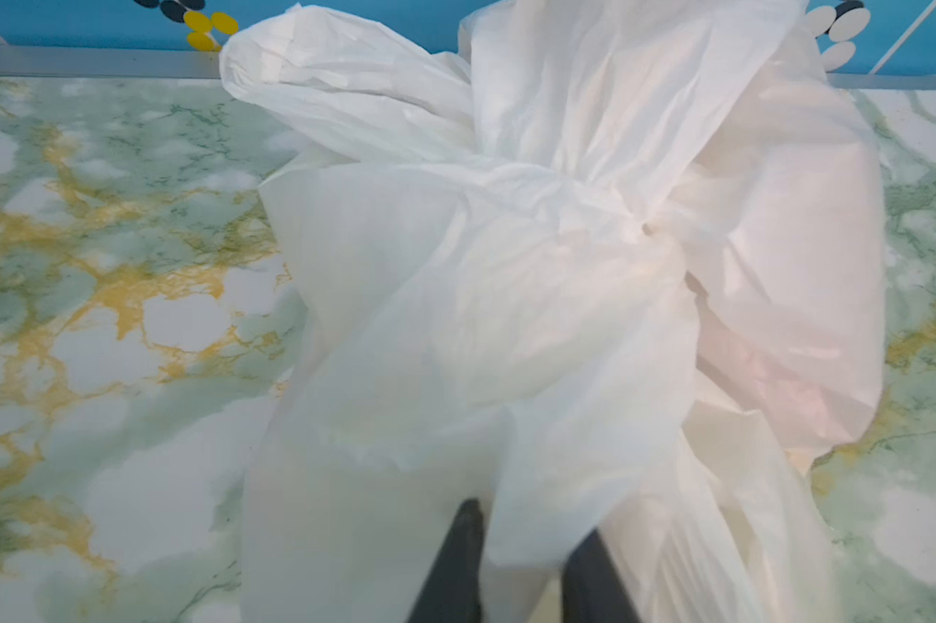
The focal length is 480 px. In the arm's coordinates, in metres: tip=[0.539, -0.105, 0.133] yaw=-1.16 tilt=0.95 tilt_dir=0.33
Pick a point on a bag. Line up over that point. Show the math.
Bag: pixel (577, 218)
Where the gripper would land: (513, 524)
Error right in the picture ≈ 0.012 m
Error up in the picture ≈ 0.056 m
Picture right, in the arm's axes = (cos(yaw), sin(yaw)) = (cos(-1.16), sin(-1.16)) = (0.399, -0.917)
Picture up, in the arm's axes = (-sin(yaw), cos(yaw)) = (0.917, 0.399)
Move = error right × picture right + error up × picture up = 0.012 × (0.399, -0.917) + 0.056 × (0.917, 0.399) = (0.056, 0.011) m
Goal = tip + move = (0.539, -0.105) + (0.056, 0.011) = (0.595, -0.094) m
Distance to move = √(0.056² + 0.011²) = 0.057 m
Lined up before moving (within 0.02 m)? 0.057 ≥ 0.02, so no
